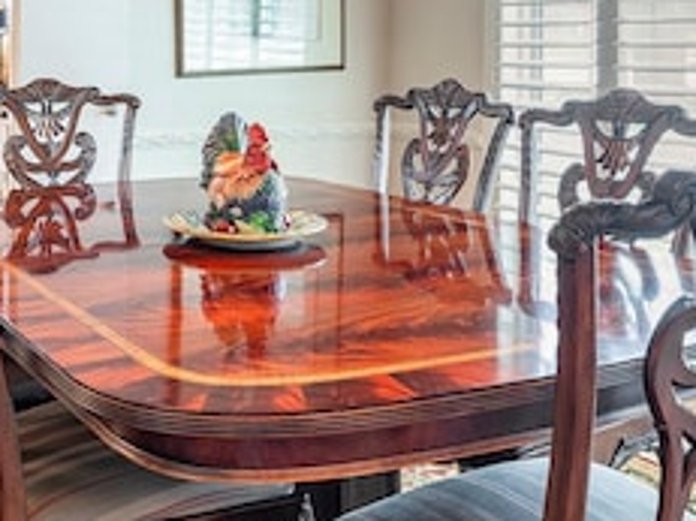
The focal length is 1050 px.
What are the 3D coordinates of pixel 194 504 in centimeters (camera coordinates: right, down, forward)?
(-25, 38, 173)

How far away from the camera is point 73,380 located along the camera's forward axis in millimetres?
1402

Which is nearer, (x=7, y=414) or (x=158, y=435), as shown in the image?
(x=158, y=435)

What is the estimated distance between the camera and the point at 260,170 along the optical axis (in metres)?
2.19

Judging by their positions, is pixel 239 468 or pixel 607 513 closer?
pixel 239 468

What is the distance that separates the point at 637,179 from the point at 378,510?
132cm

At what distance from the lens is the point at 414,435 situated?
4.50 feet

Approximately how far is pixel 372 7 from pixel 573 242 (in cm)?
388

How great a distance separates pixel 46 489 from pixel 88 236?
0.79m

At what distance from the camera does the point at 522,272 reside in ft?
6.75

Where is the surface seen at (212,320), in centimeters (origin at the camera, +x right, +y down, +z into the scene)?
(-22, 9, 168)

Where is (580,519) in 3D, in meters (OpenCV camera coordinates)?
(0.26, 0.29, 1.25)

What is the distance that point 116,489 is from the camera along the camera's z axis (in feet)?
5.64

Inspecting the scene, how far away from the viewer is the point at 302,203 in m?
2.86

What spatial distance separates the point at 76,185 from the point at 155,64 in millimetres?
1340

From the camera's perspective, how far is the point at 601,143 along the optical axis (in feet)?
9.11

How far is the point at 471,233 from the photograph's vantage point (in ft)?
8.03

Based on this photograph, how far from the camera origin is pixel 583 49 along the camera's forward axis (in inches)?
154

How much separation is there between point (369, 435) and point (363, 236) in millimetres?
1087

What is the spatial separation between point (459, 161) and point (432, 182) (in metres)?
0.10
